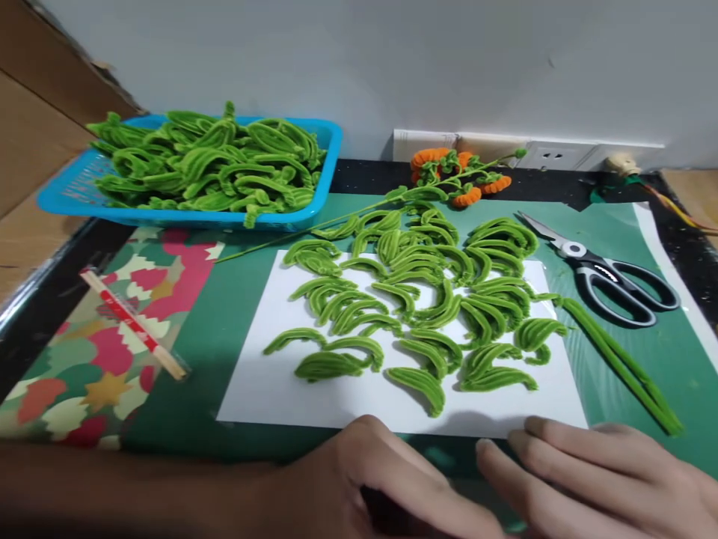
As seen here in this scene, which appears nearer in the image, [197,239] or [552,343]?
[552,343]

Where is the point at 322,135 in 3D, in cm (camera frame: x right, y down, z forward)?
(-4.5, -22.5, 30.8)

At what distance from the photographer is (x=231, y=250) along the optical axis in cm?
29.2

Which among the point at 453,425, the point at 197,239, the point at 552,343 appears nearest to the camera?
the point at 453,425

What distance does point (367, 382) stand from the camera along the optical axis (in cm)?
20.7

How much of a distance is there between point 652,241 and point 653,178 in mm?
147

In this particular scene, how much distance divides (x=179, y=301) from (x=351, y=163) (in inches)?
12.44

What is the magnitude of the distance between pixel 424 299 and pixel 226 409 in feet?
0.680

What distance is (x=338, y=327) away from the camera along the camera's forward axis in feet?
0.724

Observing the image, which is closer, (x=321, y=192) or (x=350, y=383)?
(x=350, y=383)

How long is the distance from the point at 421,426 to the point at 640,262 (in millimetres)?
330

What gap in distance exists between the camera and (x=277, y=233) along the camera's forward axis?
301 millimetres

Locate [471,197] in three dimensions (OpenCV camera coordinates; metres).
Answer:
(0.136, -0.115, 0.273)

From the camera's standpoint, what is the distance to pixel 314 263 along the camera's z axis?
0.850 ft

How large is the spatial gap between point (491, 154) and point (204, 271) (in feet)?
1.323

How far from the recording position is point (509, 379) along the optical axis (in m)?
0.182

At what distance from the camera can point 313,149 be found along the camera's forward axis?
28.2 cm

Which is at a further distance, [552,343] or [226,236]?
[226,236]

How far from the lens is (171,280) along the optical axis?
28.0 centimetres

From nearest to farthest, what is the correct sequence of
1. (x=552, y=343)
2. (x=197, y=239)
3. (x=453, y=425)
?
(x=453, y=425), (x=552, y=343), (x=197, y=239)

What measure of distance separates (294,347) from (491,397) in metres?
0.181

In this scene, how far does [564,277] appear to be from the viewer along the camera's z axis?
238mm

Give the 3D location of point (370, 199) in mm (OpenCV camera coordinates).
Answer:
(17, -126, 322)
